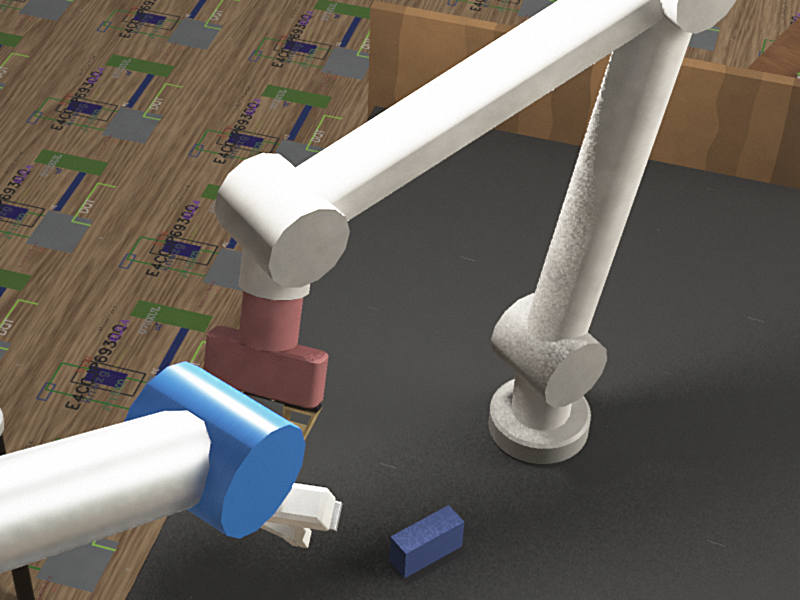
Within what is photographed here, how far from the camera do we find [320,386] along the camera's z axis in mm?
1624

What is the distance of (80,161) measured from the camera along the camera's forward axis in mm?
3532

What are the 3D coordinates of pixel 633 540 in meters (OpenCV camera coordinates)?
(0.268, 0.276, 1.858)

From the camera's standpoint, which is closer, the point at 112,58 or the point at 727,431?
the point at 727,431

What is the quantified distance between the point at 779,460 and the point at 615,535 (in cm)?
24.3

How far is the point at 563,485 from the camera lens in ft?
6.284

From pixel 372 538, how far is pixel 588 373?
1.025 ft

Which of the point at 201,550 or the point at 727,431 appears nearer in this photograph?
the point at 201,550

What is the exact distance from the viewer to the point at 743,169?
234.9 centimetres

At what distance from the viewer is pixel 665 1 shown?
157.6cm

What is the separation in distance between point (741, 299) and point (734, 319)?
42 millimetres

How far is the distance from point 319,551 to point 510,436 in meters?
0.270

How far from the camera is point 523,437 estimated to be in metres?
1.922

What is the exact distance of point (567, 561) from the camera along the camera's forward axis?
72.15 inches

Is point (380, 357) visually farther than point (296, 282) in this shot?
Yes

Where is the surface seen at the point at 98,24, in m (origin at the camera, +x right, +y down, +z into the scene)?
(-0.730, -0.667, 3.924)

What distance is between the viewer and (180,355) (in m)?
3.105

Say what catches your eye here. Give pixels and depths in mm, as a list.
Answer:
- block (426, 541): 1791 mm
